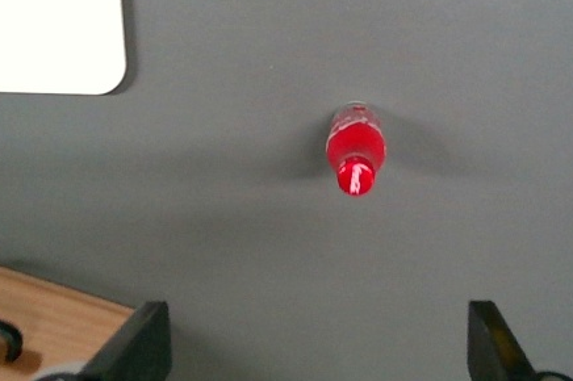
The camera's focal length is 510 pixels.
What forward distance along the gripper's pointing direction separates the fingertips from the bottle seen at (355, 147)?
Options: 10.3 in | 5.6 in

10.3 in

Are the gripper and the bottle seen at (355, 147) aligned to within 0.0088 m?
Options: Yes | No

No

